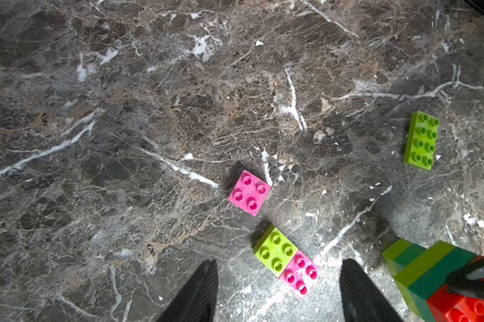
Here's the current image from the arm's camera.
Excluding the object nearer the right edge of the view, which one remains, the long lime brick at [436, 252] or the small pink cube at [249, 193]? the small pink cube
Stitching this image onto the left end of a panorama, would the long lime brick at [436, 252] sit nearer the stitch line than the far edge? yes
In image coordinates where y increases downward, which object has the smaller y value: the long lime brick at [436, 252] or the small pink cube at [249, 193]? the small pink cube
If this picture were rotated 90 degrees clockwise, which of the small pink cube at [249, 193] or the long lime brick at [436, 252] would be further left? the long lime brick
